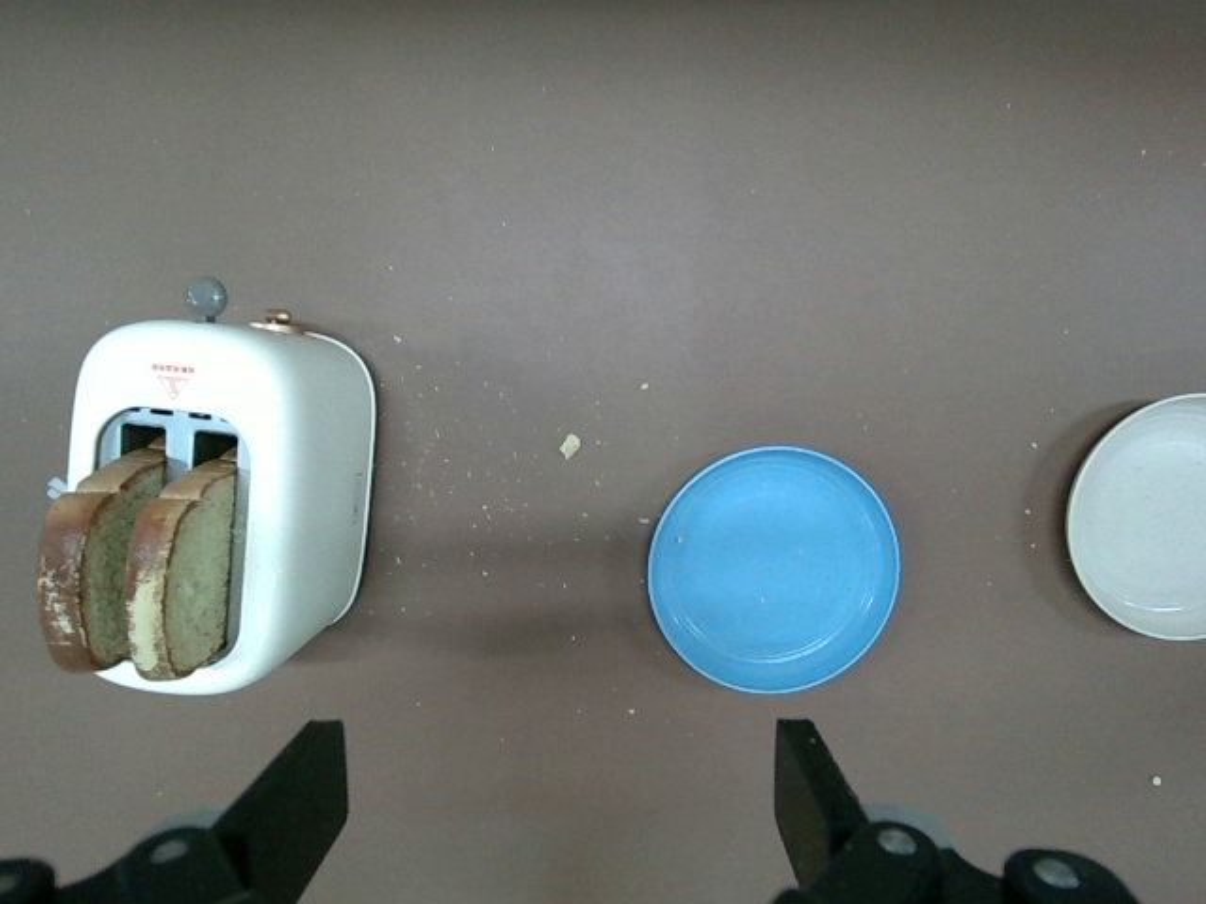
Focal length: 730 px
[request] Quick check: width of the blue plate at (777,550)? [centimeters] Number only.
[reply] 19.6
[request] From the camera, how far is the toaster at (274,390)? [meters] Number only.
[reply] 0.416
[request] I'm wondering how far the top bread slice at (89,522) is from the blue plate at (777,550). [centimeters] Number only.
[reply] 45.5
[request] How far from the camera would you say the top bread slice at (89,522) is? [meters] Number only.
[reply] 0.355
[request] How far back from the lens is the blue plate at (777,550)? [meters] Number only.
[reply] 0.586
